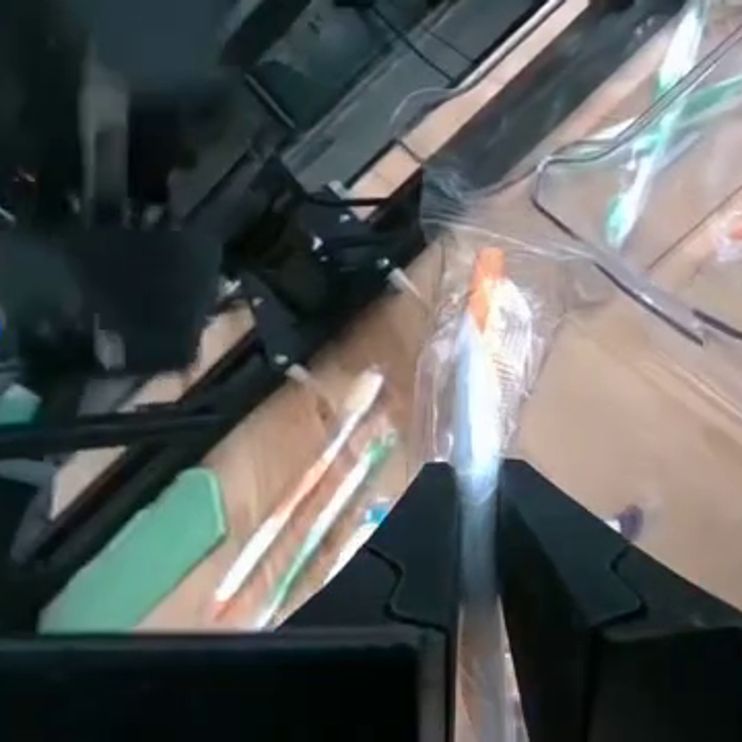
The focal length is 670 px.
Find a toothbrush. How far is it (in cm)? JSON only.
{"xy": [367, 388], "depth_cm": 46.1}
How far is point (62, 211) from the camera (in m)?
0.187
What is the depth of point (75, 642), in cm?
3.4
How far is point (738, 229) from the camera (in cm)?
34.6
